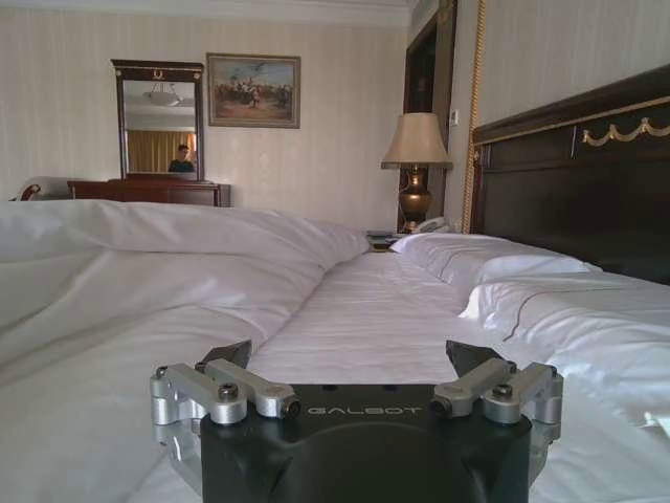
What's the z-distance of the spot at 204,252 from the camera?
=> It's about 667mm away.
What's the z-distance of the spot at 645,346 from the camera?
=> It's about 561mm away.
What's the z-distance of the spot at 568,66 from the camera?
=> It's about 1416mm away.
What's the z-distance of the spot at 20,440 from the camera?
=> It's about 352mm away.
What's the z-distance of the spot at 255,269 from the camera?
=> It's about 754mm away.
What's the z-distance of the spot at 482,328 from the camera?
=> It's about 907mm away.
